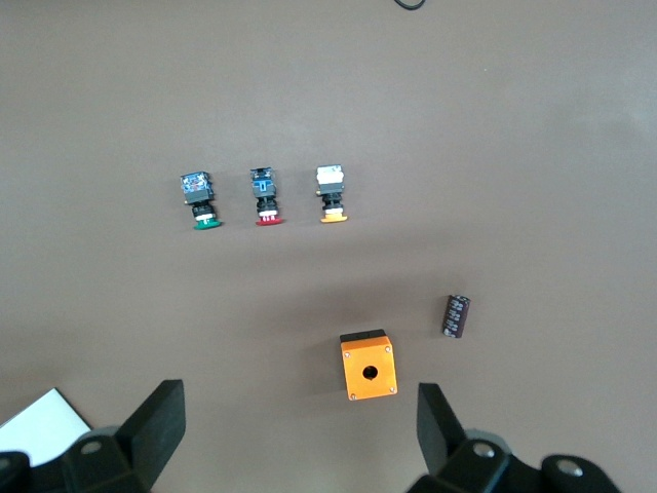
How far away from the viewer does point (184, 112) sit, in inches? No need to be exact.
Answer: 22 in
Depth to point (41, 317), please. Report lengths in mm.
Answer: 599 mm
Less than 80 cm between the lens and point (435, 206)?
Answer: Yep
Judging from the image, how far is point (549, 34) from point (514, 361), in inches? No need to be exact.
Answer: 20 in
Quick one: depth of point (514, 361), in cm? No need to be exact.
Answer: 65 cm
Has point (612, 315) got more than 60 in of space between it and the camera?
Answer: Nope
